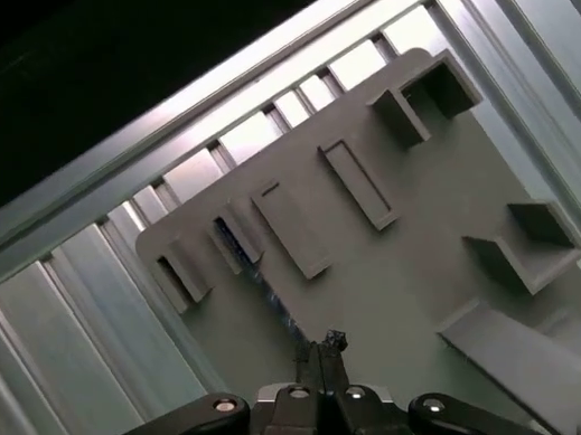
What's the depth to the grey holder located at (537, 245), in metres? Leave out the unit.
0.248
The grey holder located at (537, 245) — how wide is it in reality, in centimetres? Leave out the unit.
4.9
